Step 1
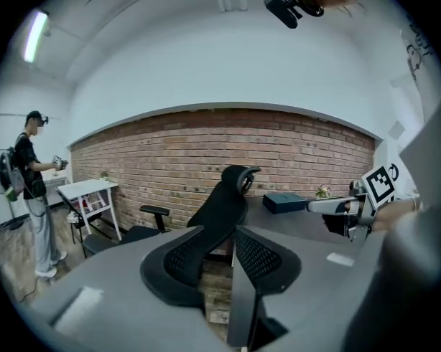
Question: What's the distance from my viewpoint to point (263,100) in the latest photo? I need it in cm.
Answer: The estimated depth of point (263,100) in the latest photo from the camera is 58.3 centimeters.

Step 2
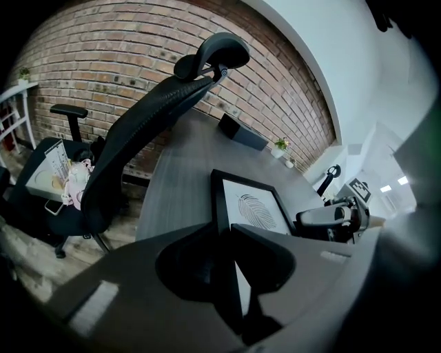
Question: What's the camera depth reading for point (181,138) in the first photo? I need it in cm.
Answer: As far as I can tell, point (181,138) in the first photo is 82.5 centimeters from the camera.

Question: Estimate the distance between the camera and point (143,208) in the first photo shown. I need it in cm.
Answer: The depth of point (143,208) in the first photo shown is 72.6 centimeters.

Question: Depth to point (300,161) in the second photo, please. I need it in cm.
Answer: Measured from the camera, point (300,161) in the second photo is 108.7 centimeters away.

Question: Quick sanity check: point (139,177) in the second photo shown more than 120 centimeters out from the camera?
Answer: No.

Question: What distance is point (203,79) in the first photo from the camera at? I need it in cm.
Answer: The depth of point (203,79) in the first photo is 60.7 centimeters.

